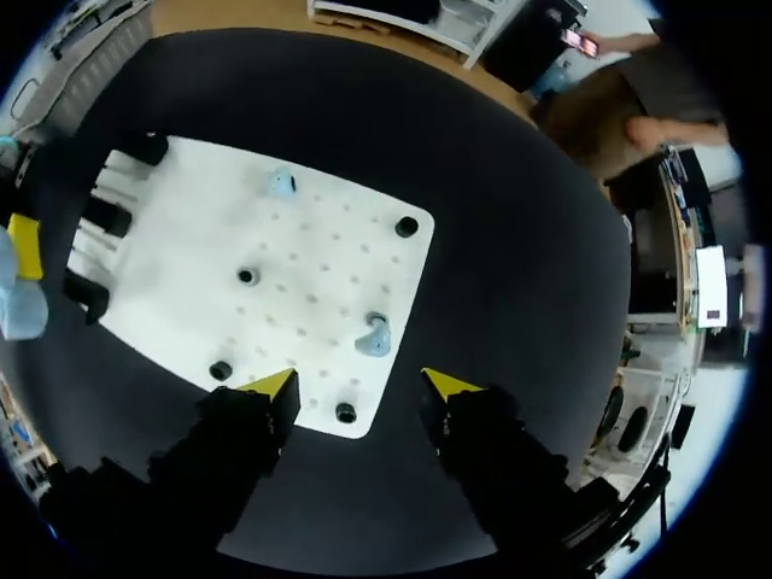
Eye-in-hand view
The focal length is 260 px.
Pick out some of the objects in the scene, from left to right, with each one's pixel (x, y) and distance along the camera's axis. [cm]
- white perforated board: [233, 268], 14.2 cm
- light blue plastic part: [281, 183], 11.8 cm
- light blue plastic part: [376, 343], 11.8 cm

